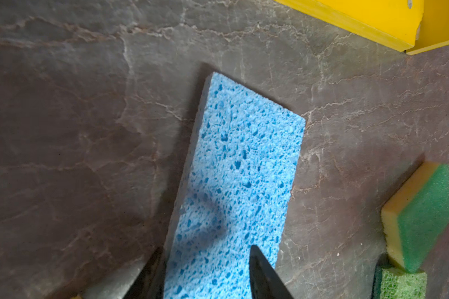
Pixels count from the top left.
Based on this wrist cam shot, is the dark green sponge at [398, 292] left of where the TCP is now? no
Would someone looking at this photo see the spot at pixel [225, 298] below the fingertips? yes
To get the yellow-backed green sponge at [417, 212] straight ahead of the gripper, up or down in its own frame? down
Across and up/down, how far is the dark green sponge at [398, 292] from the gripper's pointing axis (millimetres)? 195 to the right, 122 down
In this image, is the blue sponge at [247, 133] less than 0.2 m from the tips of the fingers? yes
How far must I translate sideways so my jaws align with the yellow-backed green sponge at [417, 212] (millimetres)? 221 to the right
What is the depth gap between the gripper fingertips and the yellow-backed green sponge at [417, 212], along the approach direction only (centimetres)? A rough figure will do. 9
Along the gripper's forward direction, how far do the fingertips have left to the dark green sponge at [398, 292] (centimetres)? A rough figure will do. 5
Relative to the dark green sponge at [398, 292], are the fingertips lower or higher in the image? higher
